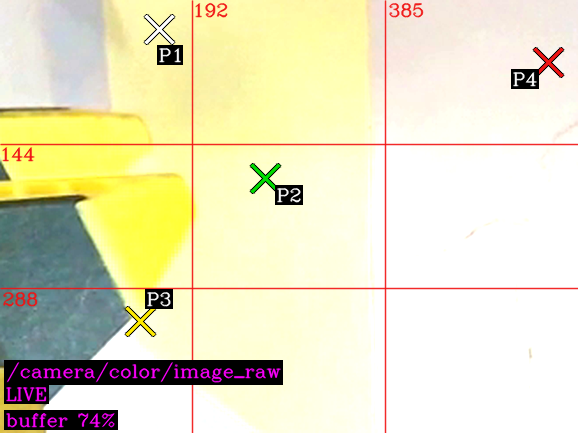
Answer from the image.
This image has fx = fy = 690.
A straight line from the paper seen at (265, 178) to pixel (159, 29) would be 9.5 centimeters long.
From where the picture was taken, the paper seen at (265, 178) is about 26.0 centimeters away.
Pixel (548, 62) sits 15.4 centimeters from the camera.
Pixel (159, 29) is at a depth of 30.6 centimeters.
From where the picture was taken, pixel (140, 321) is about 38.4 centimeters away.
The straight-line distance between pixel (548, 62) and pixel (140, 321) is 28.3 centimeters.
